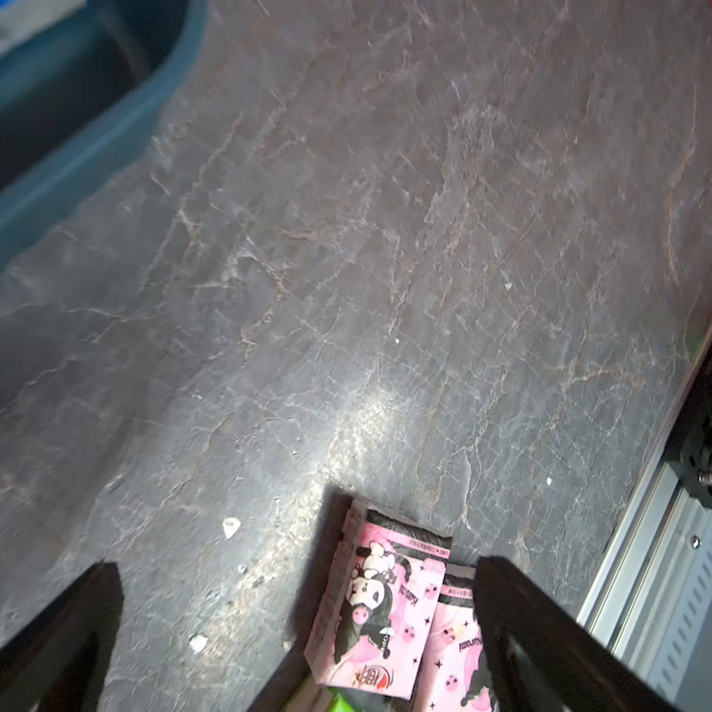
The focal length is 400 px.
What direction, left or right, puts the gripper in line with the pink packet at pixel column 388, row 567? right
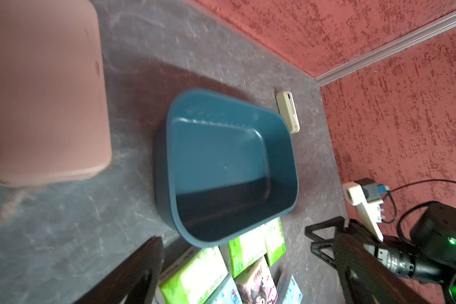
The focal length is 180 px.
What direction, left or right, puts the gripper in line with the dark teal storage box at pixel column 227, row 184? left
